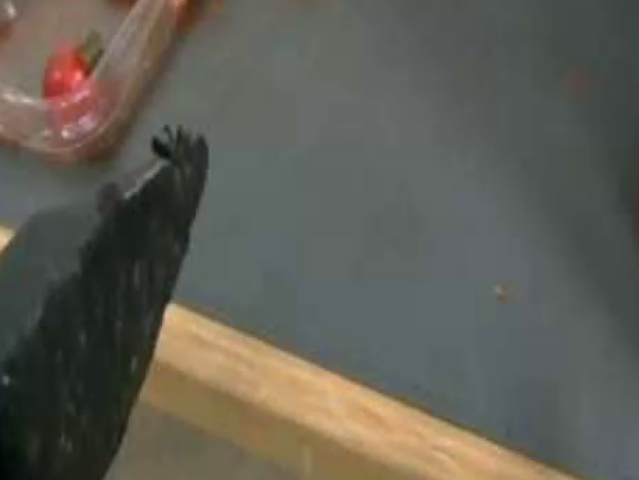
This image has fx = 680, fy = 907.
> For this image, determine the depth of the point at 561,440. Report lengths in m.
Its depth is about 0.176 meters.
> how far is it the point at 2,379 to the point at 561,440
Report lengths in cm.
Just about 14.2 centimeters.
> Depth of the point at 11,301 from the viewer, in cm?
Somewhere near 8.6 centimeters.
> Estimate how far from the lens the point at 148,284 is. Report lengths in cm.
About 10.7 centimeters from the camera.
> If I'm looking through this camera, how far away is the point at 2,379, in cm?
7.7 centimeters.
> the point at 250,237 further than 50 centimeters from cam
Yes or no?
No.
